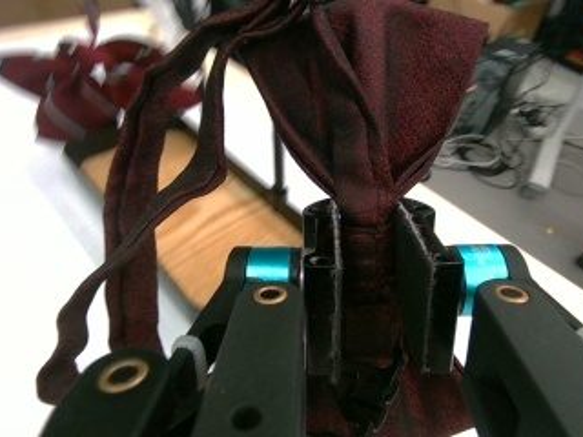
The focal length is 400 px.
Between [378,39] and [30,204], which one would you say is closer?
[378,39]

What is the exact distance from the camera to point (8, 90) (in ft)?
1.39

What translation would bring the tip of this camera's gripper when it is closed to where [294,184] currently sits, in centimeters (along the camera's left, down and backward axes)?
(1.5, -3.6, -23.3)

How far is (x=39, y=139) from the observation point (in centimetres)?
36.0

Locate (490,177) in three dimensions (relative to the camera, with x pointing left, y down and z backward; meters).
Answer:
(-0.753, -0.155, -1.433)

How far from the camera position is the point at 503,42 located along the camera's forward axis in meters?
1.48

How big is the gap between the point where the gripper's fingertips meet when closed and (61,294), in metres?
0.22

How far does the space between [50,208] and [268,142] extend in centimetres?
18.7

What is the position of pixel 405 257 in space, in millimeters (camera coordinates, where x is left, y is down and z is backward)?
(-25, 8, -84)

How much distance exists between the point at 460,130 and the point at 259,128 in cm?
139.5

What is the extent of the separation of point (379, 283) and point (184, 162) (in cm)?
28.0

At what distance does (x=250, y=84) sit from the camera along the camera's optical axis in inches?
18.56

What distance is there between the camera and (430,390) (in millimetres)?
89

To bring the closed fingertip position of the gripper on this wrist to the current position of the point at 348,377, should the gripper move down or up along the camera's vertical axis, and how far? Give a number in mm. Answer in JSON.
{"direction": "down", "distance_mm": 32}

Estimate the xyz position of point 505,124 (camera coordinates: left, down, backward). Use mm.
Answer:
(-959, -421, -1693)

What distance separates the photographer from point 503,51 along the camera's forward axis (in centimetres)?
141.1

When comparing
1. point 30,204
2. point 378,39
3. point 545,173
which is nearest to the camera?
point 378,39

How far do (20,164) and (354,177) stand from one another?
355mm

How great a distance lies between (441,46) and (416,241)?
0.131 feet

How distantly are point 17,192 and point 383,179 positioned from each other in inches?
13.09

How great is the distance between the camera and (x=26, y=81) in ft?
1.02

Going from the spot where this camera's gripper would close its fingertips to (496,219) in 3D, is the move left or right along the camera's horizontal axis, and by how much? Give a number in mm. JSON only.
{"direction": "right", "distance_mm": 671}

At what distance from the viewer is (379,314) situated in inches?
3.67

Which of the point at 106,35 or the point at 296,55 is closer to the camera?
the point at 296,55

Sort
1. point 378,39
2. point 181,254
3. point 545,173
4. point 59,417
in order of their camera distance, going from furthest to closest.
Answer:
point 545,173 > point 181,254 > point 378,39 > point 59,417

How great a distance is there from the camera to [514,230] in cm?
124.4

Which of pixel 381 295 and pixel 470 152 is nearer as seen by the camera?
pixel 381 295
